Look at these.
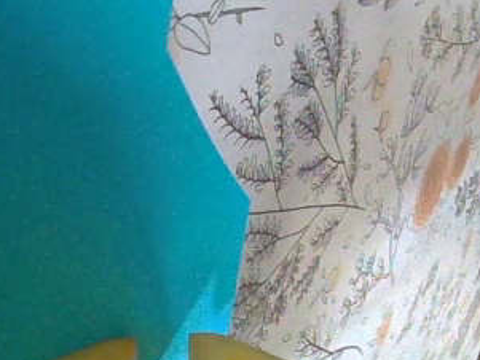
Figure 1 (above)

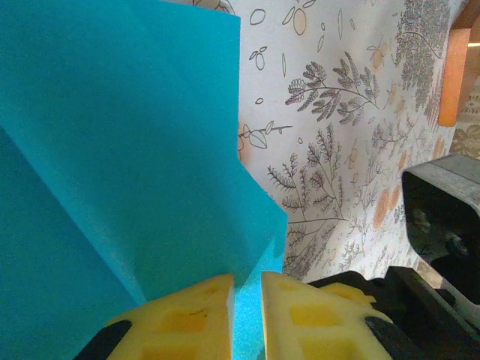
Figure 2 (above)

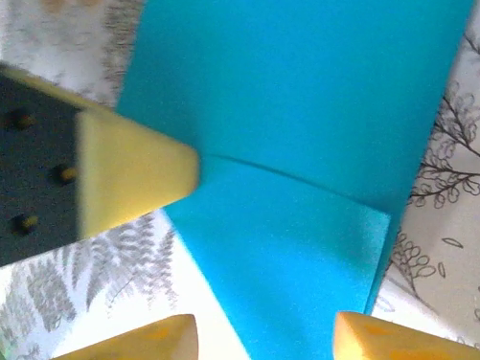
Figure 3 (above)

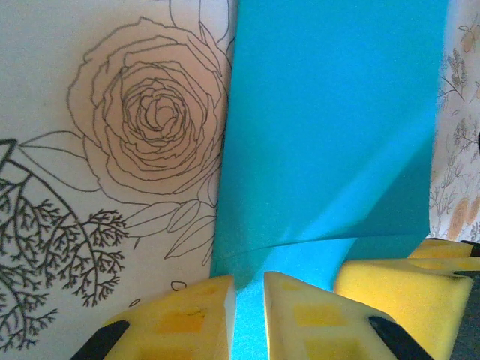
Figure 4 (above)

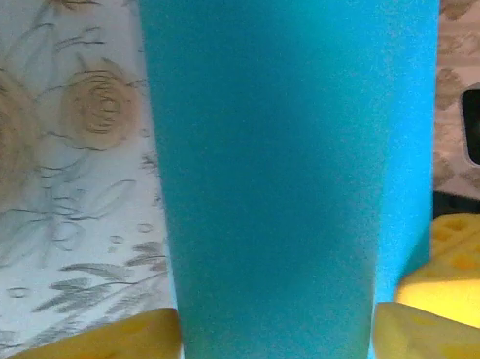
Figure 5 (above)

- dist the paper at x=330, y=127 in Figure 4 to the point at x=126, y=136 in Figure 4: 3 inches
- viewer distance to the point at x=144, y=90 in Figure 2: 3 inches
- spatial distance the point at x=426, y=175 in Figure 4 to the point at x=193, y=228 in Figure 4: 6 inches
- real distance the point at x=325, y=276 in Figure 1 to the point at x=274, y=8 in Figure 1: 4 inches
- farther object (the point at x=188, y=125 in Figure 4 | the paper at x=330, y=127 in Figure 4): the paper at x=330, y=127 in Figure 4
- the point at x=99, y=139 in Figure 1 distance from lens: 3 inches
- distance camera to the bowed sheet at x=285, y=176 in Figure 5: 3 inches
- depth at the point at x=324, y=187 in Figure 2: 7 inches
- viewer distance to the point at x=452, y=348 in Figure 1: 19 inches
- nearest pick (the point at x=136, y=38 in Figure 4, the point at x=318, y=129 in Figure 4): the point at x=136, y=38 in Figure 4
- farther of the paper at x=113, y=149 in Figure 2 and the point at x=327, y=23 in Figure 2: the point at x=327, y=23 in Figure 2
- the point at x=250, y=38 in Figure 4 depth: 3 inches
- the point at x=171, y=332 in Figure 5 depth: 3 inches
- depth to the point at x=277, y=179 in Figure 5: 3 inches
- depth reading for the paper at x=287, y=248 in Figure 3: 5 inches
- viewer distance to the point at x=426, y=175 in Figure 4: 6 inches
